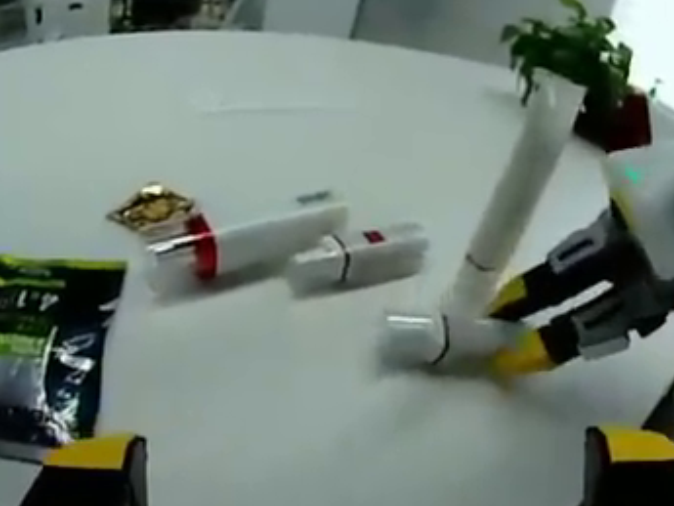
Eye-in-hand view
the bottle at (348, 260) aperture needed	4.1 centimeters.
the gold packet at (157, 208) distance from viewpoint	33.2 centimeters.
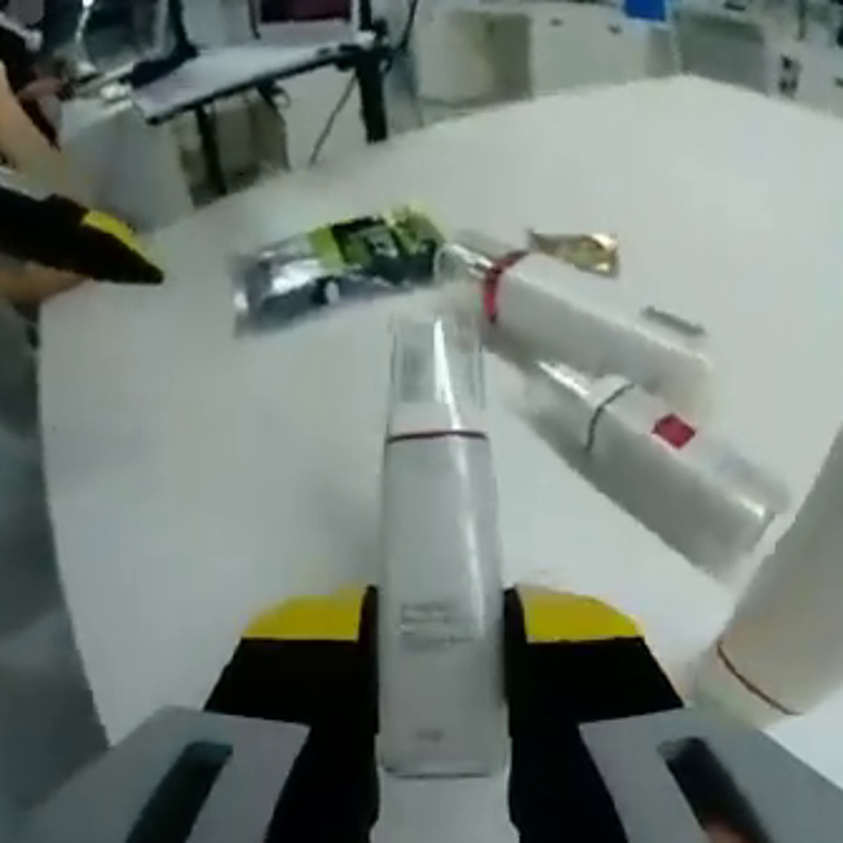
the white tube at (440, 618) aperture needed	2.6 centimeters.
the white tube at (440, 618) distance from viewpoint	10.2 centimeters.
